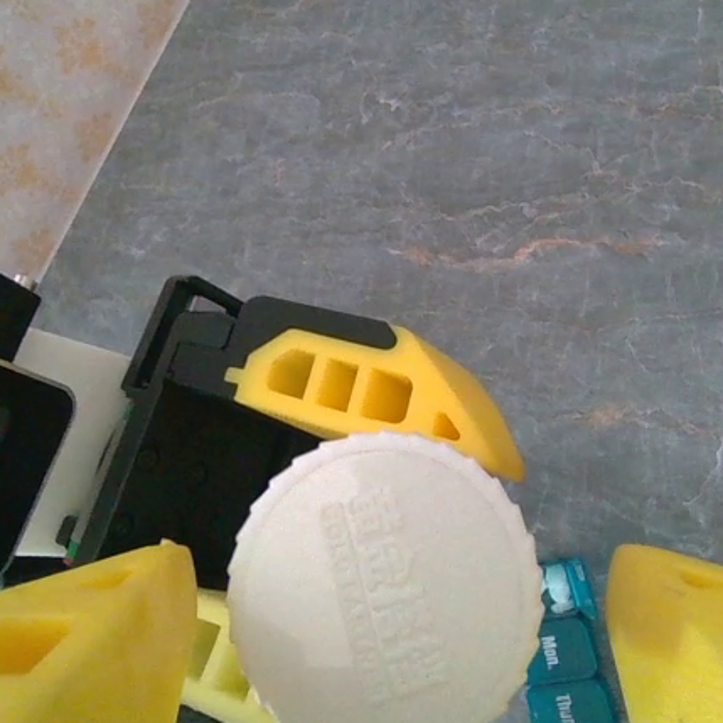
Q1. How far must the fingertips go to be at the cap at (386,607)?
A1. 0.014 meters

